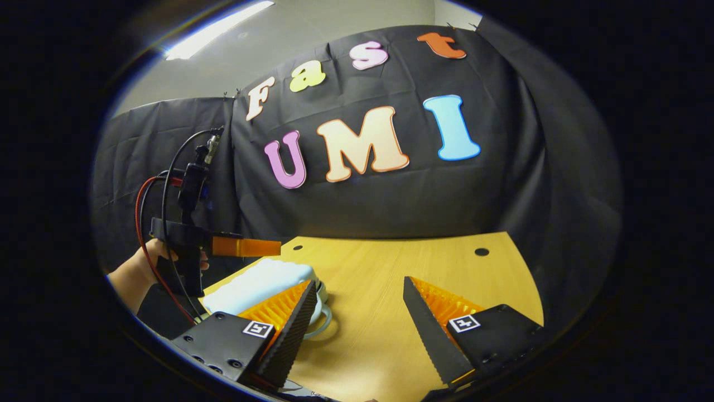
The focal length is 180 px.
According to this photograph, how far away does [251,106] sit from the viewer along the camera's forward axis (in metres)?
0.873

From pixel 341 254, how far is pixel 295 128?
28.28 inches

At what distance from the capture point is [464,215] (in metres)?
0.649

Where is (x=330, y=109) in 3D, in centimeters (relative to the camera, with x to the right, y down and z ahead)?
(-12.5, -50.9, 71.3)

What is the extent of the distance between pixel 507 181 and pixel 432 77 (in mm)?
601

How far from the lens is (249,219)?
1014mm

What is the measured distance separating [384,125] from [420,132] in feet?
0.490

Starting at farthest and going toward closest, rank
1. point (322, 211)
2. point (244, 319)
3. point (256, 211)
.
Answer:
point (256, 211) → point (322, 211) → point (244, 319)

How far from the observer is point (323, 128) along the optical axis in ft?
2.434

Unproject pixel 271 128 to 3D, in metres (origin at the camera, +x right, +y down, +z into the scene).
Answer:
(-0.484, -0.497, 0.837)

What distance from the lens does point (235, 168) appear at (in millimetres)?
976

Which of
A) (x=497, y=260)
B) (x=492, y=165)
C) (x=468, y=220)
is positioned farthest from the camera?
(x=468, y=220)

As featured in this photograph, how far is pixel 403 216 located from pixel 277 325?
0.705 metres

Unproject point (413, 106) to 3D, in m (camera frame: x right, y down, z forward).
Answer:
(0.229, -0.463, 0.608)

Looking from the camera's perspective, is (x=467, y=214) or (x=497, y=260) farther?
(x=467, y=214)

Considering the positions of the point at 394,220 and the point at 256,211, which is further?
the point at 256,211

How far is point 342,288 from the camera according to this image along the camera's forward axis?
0.503 meters

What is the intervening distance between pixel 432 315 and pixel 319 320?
15.06 inches

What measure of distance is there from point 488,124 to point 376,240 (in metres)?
0.768

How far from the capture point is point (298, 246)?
86.6 centimetres

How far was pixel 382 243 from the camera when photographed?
765 mm

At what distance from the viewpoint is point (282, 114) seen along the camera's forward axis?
0.800 m
